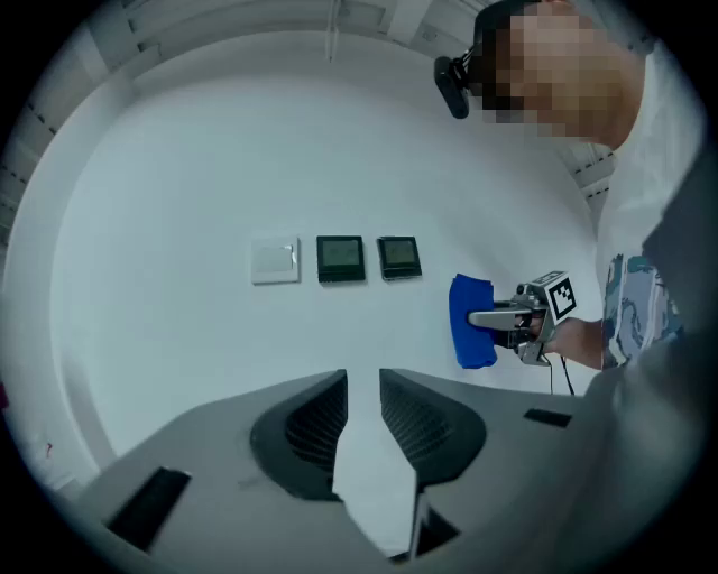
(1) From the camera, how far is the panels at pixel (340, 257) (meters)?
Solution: 0.315 meters.
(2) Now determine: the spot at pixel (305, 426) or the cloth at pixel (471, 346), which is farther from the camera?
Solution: The cloth at pixel (471, 346).
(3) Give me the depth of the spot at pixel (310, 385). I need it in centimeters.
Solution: 8.2 centimeters.
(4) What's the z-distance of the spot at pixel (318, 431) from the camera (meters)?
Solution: 0.070 meters.
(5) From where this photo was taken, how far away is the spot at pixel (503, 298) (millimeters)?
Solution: 440 millimeters.
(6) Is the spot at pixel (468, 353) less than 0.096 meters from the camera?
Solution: No.
